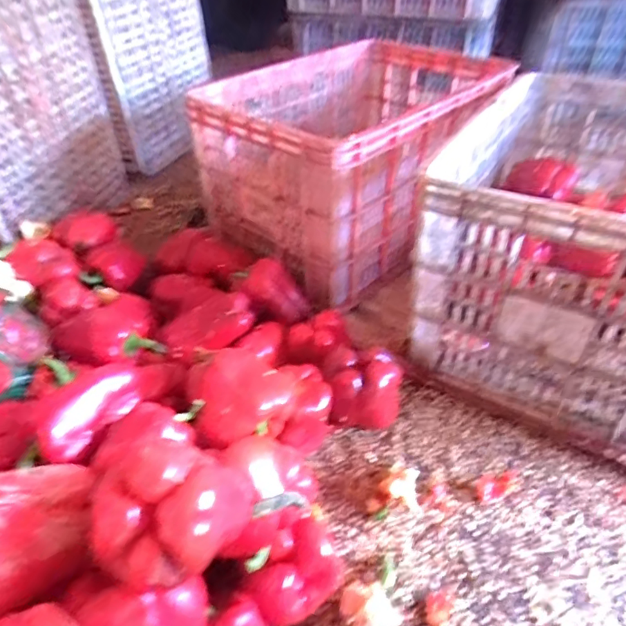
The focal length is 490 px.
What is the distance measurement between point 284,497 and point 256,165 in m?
0.506

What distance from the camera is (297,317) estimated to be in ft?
2.391

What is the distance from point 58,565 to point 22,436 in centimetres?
13.3

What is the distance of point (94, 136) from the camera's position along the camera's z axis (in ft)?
3.225

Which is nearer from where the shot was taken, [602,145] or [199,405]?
[199,405]

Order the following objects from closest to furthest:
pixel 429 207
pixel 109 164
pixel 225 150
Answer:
1. pixel 429 207
2. pixel 225 150
3. pixel 109 164

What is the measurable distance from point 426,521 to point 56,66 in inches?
36.16

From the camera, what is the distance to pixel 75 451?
454 millimetres

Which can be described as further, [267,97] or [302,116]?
[302,116]

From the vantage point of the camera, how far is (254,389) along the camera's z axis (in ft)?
1.692

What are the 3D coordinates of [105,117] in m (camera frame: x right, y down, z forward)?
(-0.422, -0.397, 1.000)

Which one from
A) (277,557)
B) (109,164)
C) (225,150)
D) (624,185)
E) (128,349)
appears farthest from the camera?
(109,164)

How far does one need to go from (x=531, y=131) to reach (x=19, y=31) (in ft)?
2.865

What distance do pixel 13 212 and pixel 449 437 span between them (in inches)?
29.32

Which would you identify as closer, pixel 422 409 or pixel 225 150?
pixel 422 409

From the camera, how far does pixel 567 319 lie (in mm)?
543

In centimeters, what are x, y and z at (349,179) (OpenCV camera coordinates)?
(4.9, -17.9, 66.0)

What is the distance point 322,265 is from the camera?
0.752m

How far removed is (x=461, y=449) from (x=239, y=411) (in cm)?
30.5

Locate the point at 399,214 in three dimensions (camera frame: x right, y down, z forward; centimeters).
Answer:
(14.1, -16.1, 80.2)

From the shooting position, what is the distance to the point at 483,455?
24.46 inches

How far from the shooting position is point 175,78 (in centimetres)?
114.7

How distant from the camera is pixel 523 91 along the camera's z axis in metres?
0.813
